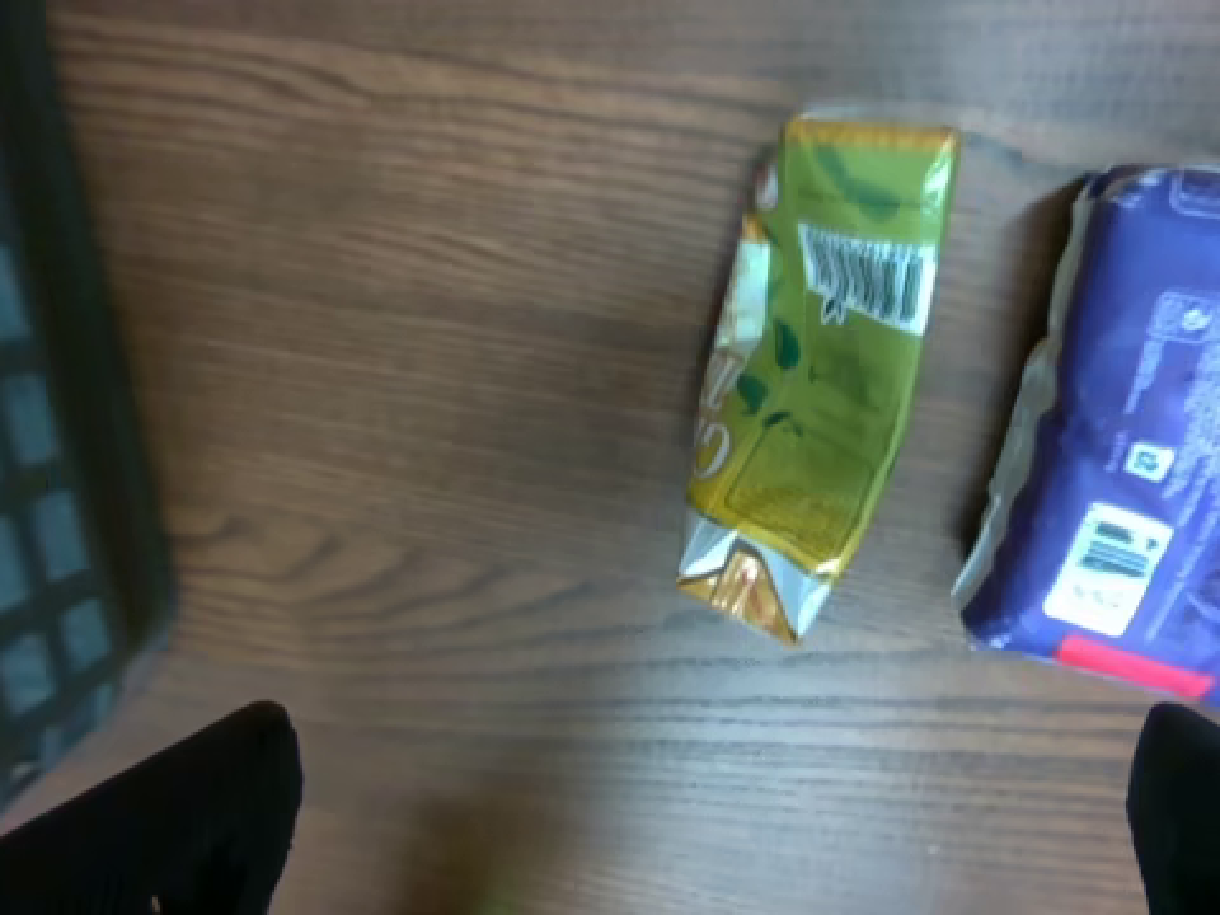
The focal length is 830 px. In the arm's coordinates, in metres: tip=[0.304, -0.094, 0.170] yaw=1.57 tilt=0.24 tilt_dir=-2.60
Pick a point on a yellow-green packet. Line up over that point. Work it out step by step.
Yellow-green packet: pixel (817, 339)
Going straight down, the gripper lands at: (756, 469)
Offset right in the picture ≈ 0.015 m
Offset up in the picture ≈ 0.033 m
Picture right, in the arm's axes = (cos(yaw), sin(yaw)) = (cos(1.57), sin(1.57)) = (0.001, 1.000)
Picture up, in the arm's axes = (-sin(yaw), cos(yaw)) = (-1.000, 0.001)
Move = offset right * picture right + offset up * picture up = 0.015 * (0.001, 1.000) + 0.033 * (-1.000, 0.001) = (-0.033, 0.015) m
Target = tip + move = (0.304, -0.094) + (-0.033, 0.015) = (0.271, -0.079) m
Length of the move = sqrt((-0.033)^2 + 0.015^2) = 0.036 m
Lined up to begin with (within 0.02 m)? 0.036 >= 0.02, so no
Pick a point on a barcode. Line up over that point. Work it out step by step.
Barcode: pixel (867, 275)
Going straight down, the gripper lands at: (756, 469)
Offset right in the picture ≈ 0.025 m
Offset up in the picture ≈ 0.050 m
Picture right, in the arm's axes = (cos(yaw), sin(yaw)) = (cos(1.57), sin(1.57)) = (0.001, 1.000)
Picture up, in the arm's axes = (-sin(yaw), cos(yaw)) = (-1.000, 0.001)
Move = offset right * picture right + offset up * picture up = 0.025 * (0.001, 1.000) + 0.050 * (-1.000, 0.001) = (-0.050, 0.025) m
Target = tip + move = (0.304, -0.094) + (-0.050, 0.025) = (0.254, -0.069) m
Length of the move = sqrt((-0.050)^2 + 0.025^2) = 0.056 m
Lined up to begin with (within 0.02 m)? 0.056 >= 0.02, so no
